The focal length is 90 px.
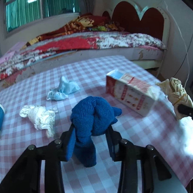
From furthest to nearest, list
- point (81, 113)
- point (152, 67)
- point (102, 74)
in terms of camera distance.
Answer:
point (152, 67), point (102, 74), point (81, 113)

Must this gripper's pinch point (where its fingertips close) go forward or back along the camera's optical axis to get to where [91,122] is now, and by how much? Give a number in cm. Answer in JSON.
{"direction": "back", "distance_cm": 2.9}

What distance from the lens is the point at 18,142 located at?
0.115 m

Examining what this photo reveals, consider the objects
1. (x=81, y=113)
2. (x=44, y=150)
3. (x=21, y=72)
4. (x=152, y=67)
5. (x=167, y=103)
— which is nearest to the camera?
(x=44, y=150)

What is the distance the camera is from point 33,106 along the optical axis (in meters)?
0.137

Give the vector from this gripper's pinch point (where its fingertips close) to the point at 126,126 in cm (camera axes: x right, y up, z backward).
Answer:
(6.3, -1.1, -2.2)

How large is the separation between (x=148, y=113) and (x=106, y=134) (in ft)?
0.322

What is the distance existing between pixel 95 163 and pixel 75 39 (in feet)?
1.669

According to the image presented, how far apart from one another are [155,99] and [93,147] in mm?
121

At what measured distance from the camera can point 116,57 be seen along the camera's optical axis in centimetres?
38.7

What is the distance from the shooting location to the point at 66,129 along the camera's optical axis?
0.486 ft

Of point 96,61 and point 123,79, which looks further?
point 96,61

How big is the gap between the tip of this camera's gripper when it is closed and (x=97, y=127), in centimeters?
3.1

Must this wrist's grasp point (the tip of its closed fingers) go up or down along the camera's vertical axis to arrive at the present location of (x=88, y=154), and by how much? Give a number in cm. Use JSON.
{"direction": "down", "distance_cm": 3.2}

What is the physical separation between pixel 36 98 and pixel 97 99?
0.625 feet

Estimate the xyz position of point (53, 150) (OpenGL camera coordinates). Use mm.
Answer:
(-36, -45, -59)

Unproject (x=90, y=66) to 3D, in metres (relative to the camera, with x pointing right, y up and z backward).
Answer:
(-0.020, 0.110, -0.320)

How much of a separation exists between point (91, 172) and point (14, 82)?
0.490 m

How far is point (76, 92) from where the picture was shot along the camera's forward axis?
0.714 ft

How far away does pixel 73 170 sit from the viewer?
9.7 centimetres

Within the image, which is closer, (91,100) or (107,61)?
(91,100)

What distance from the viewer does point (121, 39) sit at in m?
0.462

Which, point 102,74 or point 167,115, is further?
point 102,74

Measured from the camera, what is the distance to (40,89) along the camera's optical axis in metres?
0.233

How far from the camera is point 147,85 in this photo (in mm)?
153

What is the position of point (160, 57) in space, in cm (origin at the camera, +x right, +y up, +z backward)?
(66.3, 40.7, -69.6)

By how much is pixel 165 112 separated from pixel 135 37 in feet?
1.958
